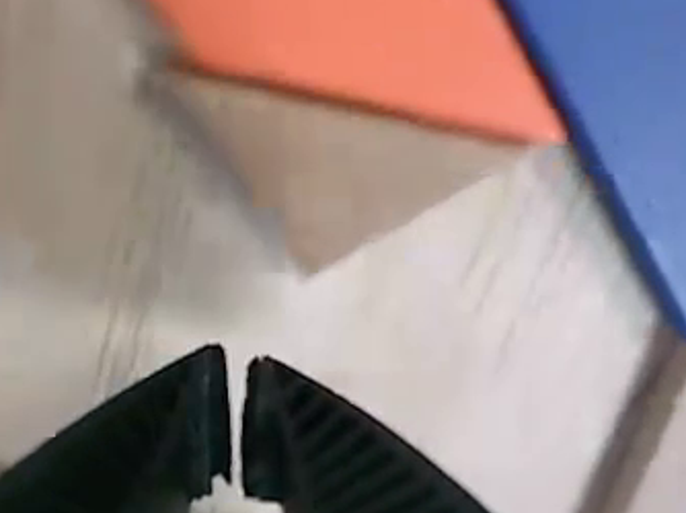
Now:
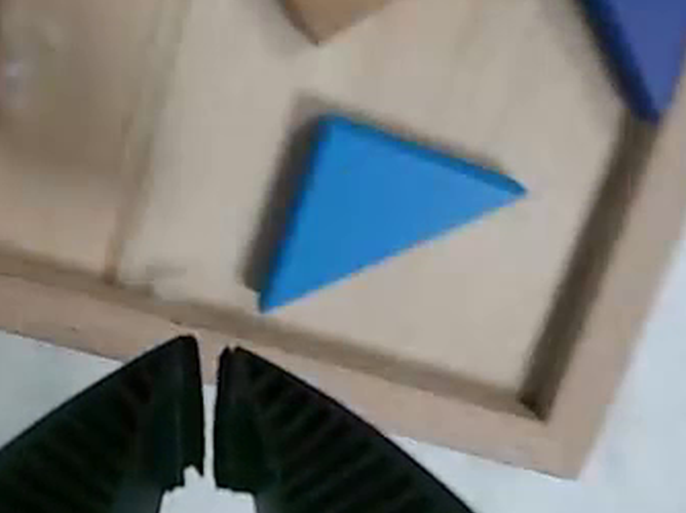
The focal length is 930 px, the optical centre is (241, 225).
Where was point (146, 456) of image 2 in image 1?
on the gripper
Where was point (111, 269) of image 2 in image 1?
hidden
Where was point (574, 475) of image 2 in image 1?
out of view
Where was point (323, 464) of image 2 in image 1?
on the gripper
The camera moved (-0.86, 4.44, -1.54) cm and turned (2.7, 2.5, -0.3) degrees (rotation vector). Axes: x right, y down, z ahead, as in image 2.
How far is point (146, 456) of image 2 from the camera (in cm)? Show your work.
In image 1: it moves with the camera, so can't triangulate
Depth by eye ≈ 11.0 cm
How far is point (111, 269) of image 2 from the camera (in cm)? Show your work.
In image 1: hidden, so can't triangulate
Depth by eye ≈ 17.3 cm
